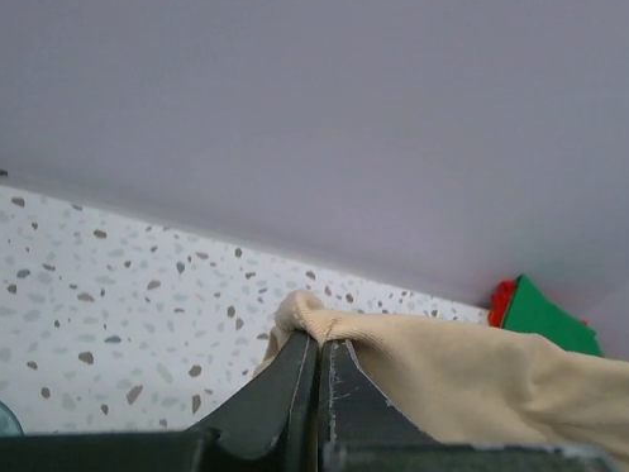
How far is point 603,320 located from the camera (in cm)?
100.0

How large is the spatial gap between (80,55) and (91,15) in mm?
56

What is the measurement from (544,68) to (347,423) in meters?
0.703

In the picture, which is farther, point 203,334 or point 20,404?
point 203,334

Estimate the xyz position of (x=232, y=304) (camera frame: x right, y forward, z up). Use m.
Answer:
(-0.122, 0.745, -0.103)

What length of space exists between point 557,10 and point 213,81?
44.7cm

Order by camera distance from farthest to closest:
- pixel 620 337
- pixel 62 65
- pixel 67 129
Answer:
pixel 620 337
pixel 67 129
pixel 62 65

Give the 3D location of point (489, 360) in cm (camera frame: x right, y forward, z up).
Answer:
(6.2, 16.9, -4.4)

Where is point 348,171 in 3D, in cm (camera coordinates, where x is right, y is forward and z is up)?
(5.4, 76.9, 9.9)

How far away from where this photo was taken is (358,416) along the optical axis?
3.11 inches

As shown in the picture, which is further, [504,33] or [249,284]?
[249,284]

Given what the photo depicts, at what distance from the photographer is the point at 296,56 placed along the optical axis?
642 millimetres

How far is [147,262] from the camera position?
73.7 cm

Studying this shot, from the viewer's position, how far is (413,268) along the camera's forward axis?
92.6cm

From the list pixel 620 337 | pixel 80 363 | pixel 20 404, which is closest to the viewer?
pixel 20 404

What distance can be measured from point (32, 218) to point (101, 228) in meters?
0.089

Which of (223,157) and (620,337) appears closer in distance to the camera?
(223,157)

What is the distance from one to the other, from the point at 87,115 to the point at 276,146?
258 mm

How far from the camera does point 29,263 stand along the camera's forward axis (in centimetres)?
66.6

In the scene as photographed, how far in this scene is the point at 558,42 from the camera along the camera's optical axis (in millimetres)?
628

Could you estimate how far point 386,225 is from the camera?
0.848 m

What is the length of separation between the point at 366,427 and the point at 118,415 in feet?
1.916

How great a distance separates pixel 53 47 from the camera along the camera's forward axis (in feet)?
2.077
